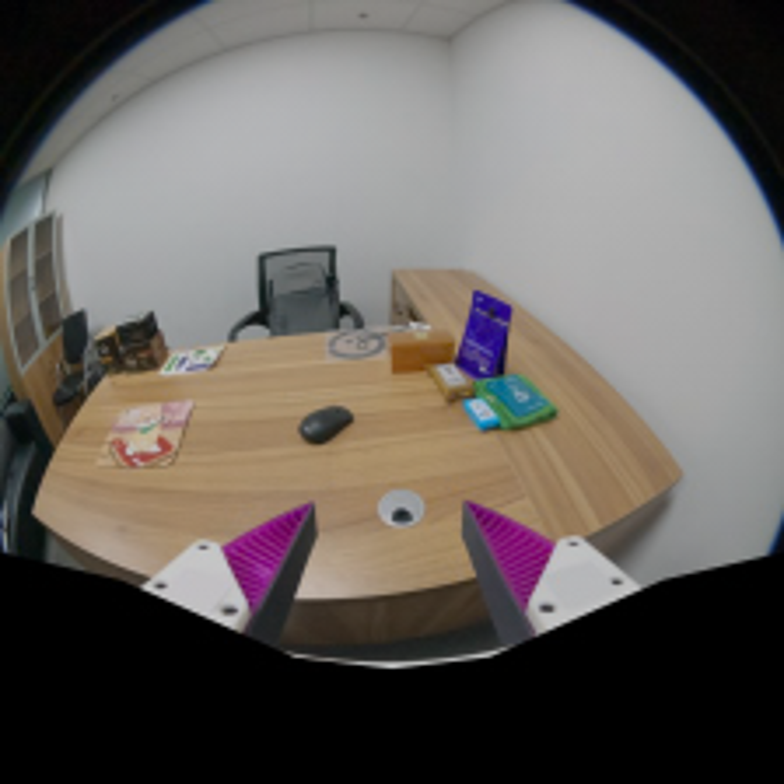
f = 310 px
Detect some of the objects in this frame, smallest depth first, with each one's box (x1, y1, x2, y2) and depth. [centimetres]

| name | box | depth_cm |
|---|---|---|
| black computer mouse | [298, 406, 354, 444] | 53.9 |
| small blue packet | [462, 399, 500, 430] | 58.4 |
| green packet | [476, 374, 556, 430] | 59.7 |
| small brown packet | [427, 364, 472, 402] | 64.8 |
| small blue packet | [455, 290, 511, 378] | 68.2 |
| orange cardboard box | [388, 329, 455, 374] | 70.9 |
| white printed booklet | [161, 346, 224, 374] | 76.4 |
| black mesh office chair | [228, 245, 364, 343] | 137.0 |

